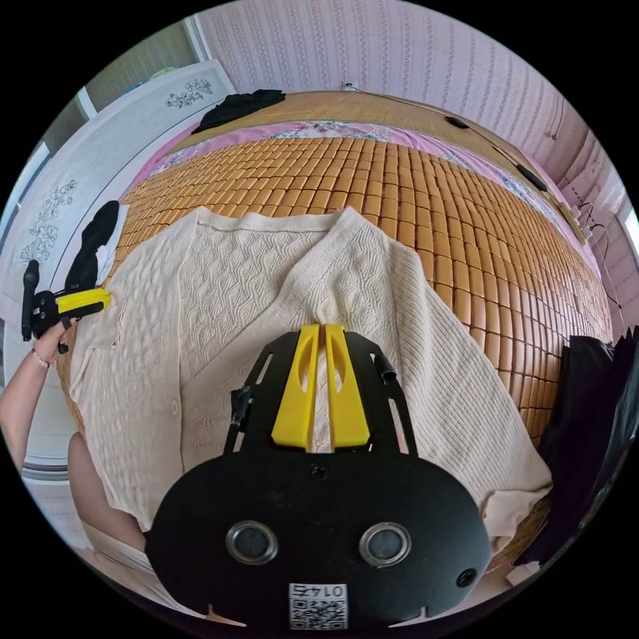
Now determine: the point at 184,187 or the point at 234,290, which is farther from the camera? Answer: The point at 184,187.
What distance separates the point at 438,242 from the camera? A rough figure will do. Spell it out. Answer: Nineteen centimetres.
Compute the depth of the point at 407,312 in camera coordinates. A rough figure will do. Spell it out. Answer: Sixteen centimetres.
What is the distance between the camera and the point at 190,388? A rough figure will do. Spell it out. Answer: Sixteen centimetres.
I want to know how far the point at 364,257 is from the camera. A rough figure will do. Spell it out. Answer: Eighteen centimetres.
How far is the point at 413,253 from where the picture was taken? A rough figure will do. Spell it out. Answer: Eighteen centimetres.
